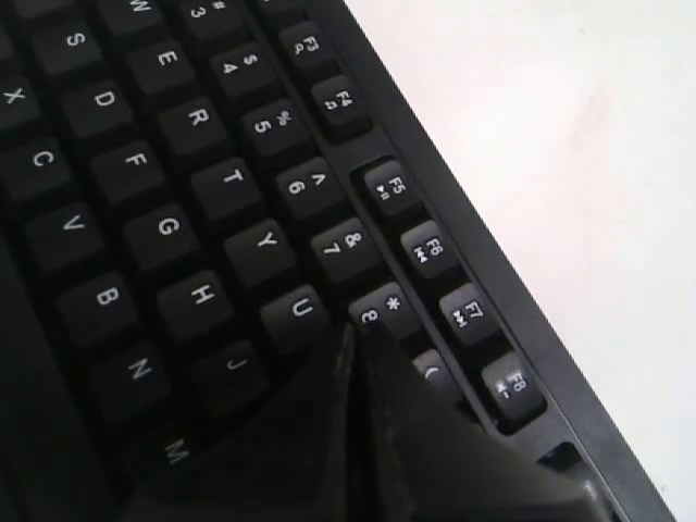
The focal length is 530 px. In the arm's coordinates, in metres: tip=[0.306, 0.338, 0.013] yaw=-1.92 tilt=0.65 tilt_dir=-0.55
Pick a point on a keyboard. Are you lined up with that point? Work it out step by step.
Keyboard: pixel (215, 198)
Where the gripper would land if it went straight down: (350, 388)
Error right in the picture ≈ -0.034 m
Error up in the picture ≈ 0.045 m
Picture right, in the arm's axes = (cos(yaw), sin(yaw)) = (cos(-1.92), sin(-1.92)) = (-0.342, -0.940)
Picture up, in the arm's axes = (-sin(yaw), cos(yaw)) = (0.940, -0.342)
Move = error right · picture right + error up · picture up = -0.034 · (-0.342, -0.940) + 0.045 · (0.940, -0.342) = (0.054, 0.017) m
Goal = tip + move = (0.306, 0.338) + (0.054, 0.017) = (0.360, 0.355) m
Length of the move = √(0.054² + 0.017²) = 0.057 m
Lined up (within 0.02 m)? 0.057 ≥ 0.02, so no
